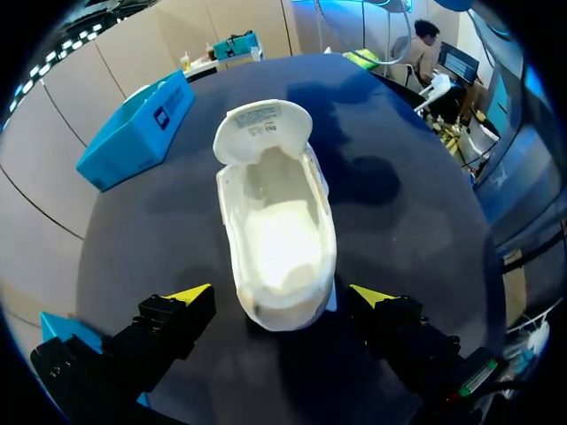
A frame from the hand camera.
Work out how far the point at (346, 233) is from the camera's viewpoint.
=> about 8.9 inches
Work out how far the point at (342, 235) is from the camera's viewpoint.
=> about 8.9 inches
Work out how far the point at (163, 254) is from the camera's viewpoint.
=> about 9.9 inches
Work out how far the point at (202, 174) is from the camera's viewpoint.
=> about 12.5 inches
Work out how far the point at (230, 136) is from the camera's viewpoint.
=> about 4.8 inches
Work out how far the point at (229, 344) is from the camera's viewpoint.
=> about 7.1 inches
